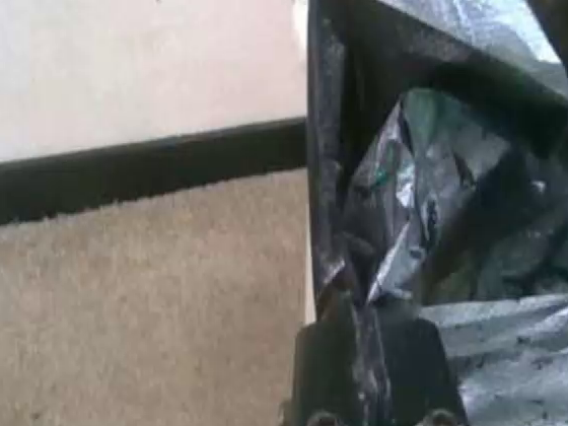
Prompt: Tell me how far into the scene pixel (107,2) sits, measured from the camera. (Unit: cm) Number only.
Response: 47.6

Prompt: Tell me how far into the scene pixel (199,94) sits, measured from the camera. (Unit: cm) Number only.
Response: 54.7

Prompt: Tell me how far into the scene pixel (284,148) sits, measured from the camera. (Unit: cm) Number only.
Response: 60.7

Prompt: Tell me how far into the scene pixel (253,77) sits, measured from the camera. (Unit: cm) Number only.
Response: 55.8

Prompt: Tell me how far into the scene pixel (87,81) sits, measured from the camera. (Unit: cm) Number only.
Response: 50.2

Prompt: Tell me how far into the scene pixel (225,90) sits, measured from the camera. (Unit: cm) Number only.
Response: 55.6

